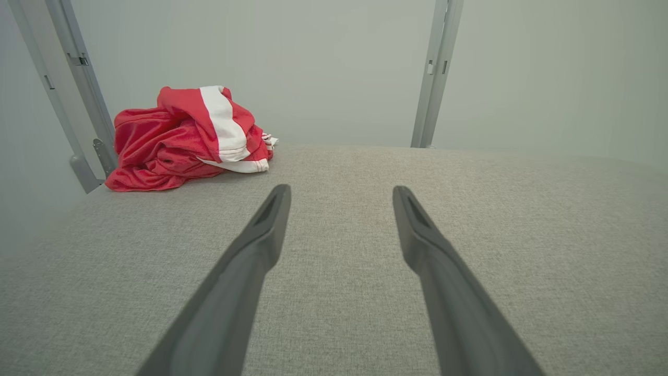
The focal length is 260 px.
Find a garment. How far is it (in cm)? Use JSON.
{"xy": [189, 139], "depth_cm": 33.2}
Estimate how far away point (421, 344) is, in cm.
18.8
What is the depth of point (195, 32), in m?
0.670
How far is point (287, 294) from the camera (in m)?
0.218
